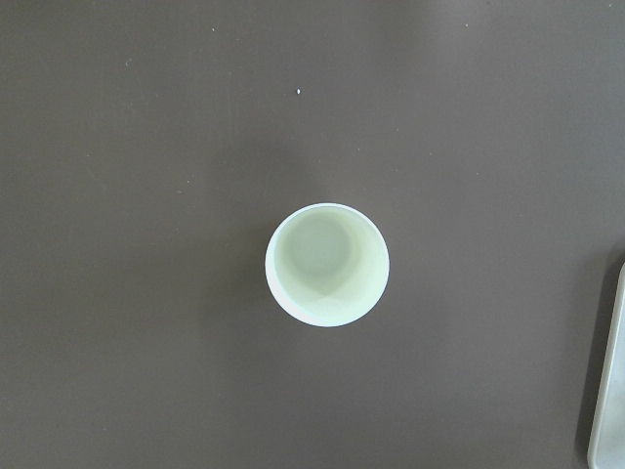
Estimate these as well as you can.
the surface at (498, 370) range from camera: 38.2 centimetres
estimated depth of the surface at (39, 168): 34.2 centimetres
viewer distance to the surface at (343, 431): 38.0 centimetres
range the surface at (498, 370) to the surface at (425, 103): 22.9 centimetres
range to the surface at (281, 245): 35.8 centimetres
